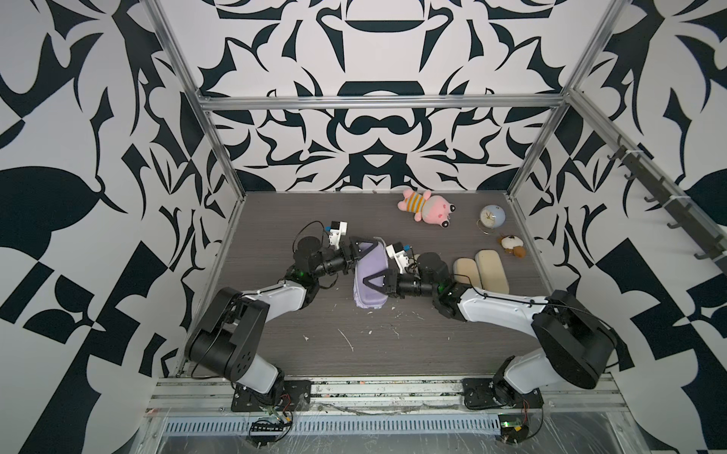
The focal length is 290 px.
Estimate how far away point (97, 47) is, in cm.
60.0
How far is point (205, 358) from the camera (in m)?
0.444
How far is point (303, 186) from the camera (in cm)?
124.2
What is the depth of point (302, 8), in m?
0.762
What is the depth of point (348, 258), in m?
0.733
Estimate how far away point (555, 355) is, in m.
0.459
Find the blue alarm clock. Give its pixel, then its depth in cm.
(492, 216), 105.1 cm
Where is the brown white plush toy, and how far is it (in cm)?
(512, 244), 102.9 cm
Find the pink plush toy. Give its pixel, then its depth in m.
(431, 209), 1.094 m
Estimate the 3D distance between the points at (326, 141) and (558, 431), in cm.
109.2
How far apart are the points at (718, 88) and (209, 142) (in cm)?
132.8
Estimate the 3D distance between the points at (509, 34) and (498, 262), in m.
0.687
